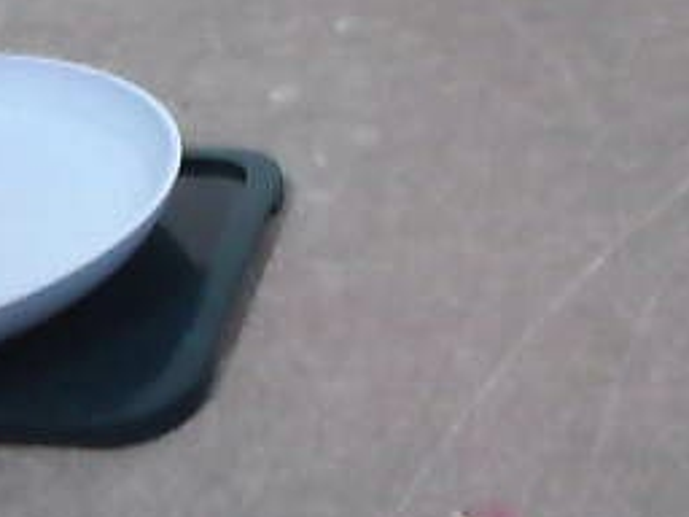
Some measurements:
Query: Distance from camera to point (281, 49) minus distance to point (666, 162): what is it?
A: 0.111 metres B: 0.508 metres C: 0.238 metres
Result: A
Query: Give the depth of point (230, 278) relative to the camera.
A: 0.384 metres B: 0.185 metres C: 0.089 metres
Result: A
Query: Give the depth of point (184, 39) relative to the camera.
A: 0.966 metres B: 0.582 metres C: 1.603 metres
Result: B
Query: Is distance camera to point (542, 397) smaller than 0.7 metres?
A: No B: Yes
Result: B
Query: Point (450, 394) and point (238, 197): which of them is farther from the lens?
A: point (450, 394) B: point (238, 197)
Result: B
